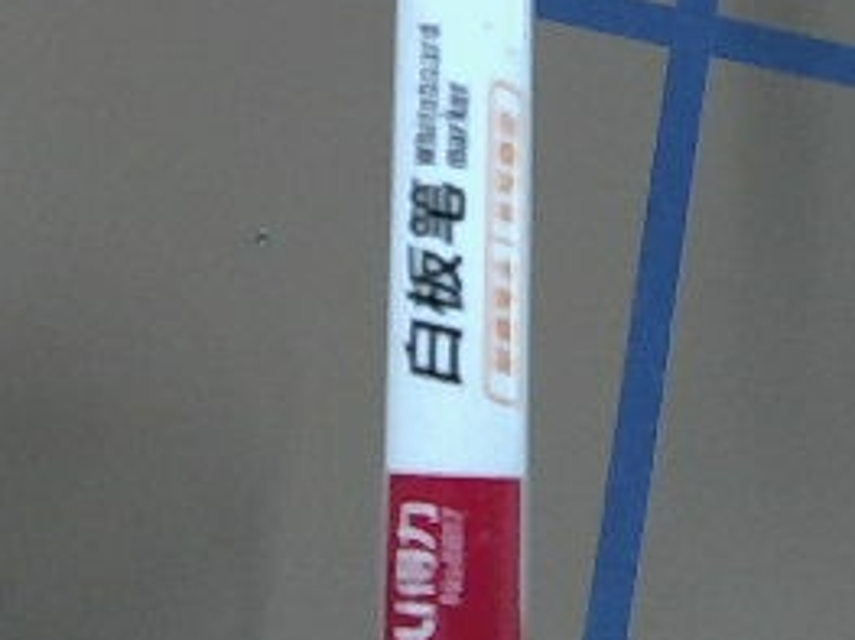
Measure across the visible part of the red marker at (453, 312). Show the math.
Real span ≈ 1.4 cm
Edges: (390, 312), (524, 314)
Apparent span = sqrt((524 - 390)^2 + (314 - 312)^2) = 134 px
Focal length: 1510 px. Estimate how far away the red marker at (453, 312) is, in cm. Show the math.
Distance = focal length * real span / apparent span = 1510 * 1.4 / 134 = 15.8 cm
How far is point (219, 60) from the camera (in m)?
0.345
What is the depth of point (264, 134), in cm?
34.5
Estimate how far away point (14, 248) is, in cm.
33.4
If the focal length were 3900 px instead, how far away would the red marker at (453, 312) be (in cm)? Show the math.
Distance = focal length * real span / apparent span = 3900 * 1.4 / 134 = 40.7 cm
